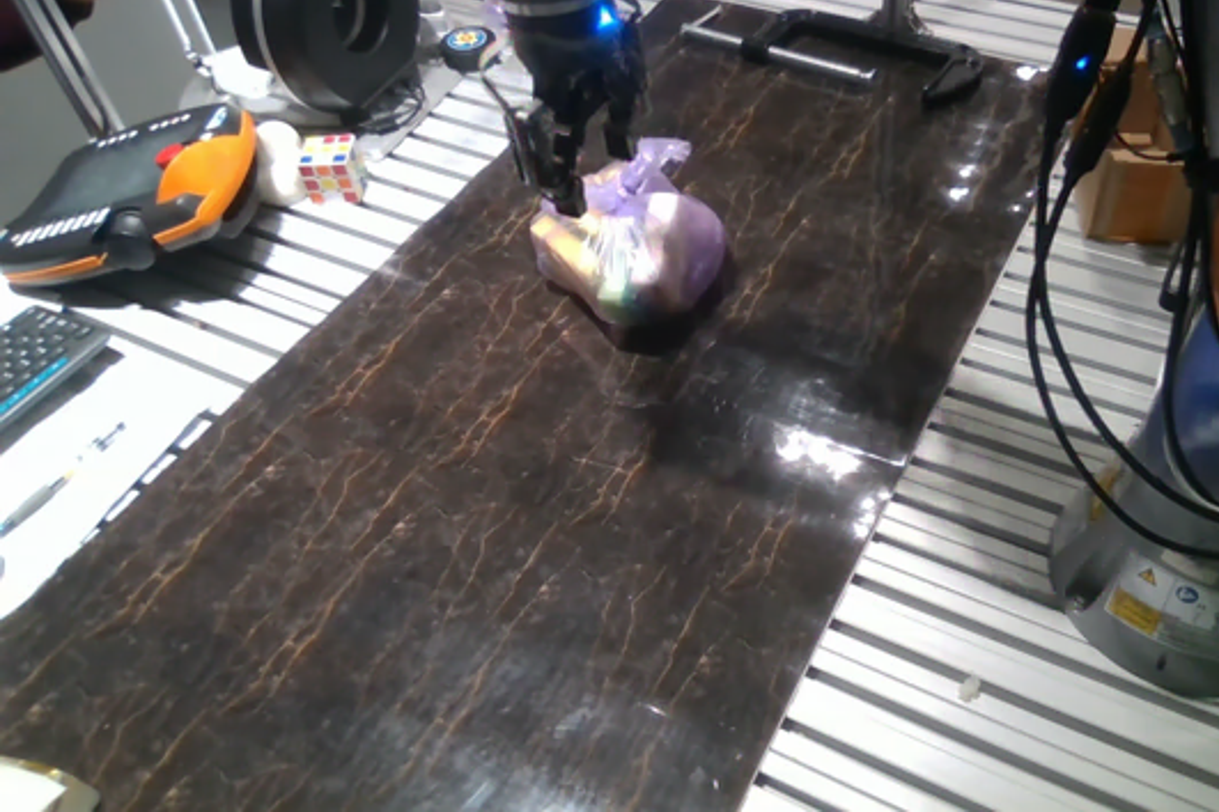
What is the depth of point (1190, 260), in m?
0.54
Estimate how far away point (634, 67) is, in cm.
80.7
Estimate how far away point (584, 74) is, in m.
0.75
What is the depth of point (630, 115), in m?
0.83
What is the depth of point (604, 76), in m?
0.76
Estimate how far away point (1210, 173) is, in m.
0.50
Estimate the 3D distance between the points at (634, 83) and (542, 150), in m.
0.12
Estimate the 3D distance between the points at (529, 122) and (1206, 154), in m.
0.43
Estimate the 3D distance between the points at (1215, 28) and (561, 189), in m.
0.46
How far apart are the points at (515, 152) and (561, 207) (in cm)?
6.2
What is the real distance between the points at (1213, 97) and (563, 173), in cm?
44.5
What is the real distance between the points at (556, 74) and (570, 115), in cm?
3.8
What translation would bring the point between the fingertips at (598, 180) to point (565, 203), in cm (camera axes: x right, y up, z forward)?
-1.9, -2.5, -4.0
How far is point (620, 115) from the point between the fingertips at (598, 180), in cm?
5.3
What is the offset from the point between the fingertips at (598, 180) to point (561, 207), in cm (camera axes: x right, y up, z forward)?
-2.2, -2.9, -4.0
